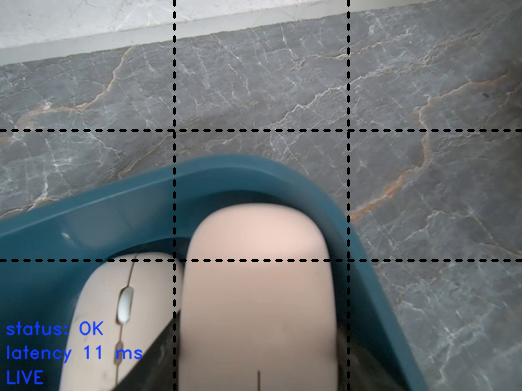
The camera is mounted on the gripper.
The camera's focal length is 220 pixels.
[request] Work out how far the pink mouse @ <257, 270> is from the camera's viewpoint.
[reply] 0.080 m
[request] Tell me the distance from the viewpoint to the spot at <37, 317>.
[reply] 0.100 m
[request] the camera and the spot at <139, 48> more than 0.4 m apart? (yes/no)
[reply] No
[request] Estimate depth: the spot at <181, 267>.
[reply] 0.121 m
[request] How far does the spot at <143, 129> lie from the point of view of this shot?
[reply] 0.158 m
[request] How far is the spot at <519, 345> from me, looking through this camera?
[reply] 0.132 m
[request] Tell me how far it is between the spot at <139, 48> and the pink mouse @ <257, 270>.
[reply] 0.193 m
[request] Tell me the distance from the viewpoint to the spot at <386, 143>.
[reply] 0.164 m
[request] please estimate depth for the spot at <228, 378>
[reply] 0.071 m
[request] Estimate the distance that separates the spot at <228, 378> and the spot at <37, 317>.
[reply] 0.096 m
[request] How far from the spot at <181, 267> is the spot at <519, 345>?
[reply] 0.204 m
